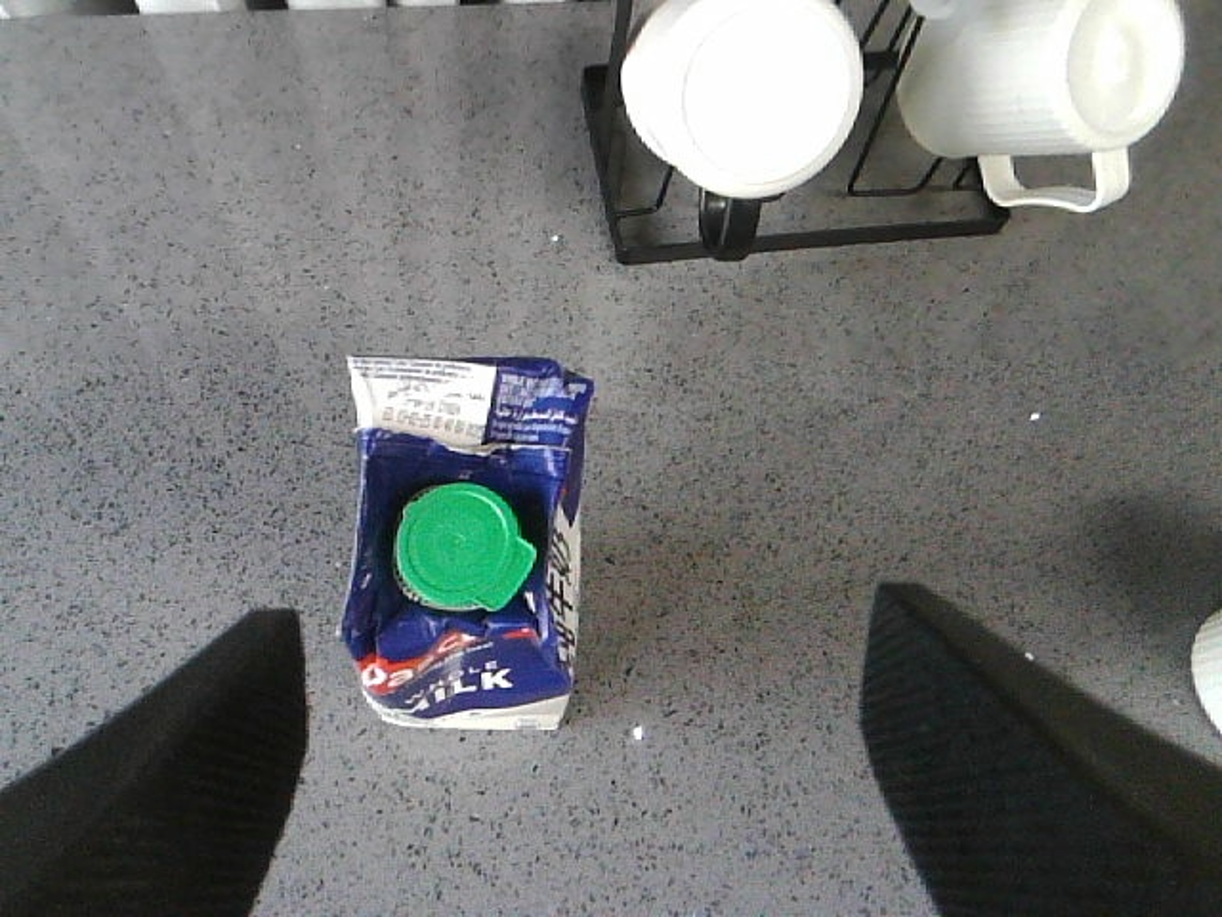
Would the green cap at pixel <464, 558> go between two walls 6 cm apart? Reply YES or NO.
YES
